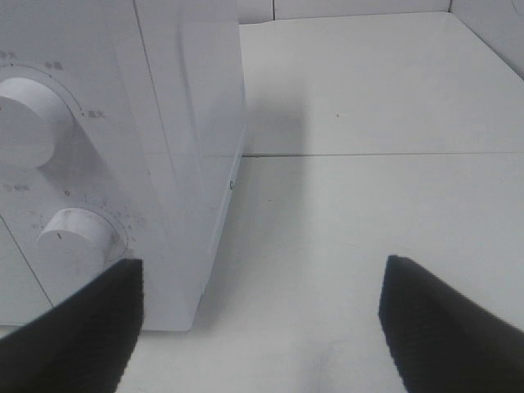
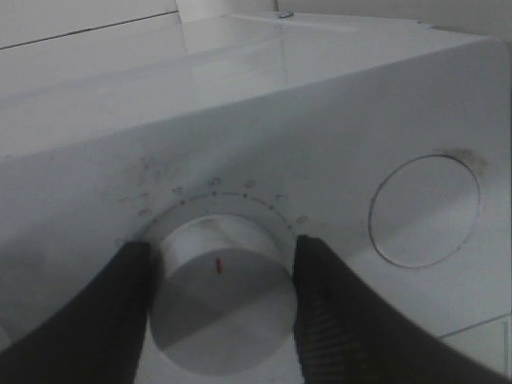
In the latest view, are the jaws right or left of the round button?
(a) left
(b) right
(a)

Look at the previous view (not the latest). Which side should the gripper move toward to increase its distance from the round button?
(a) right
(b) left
(a)

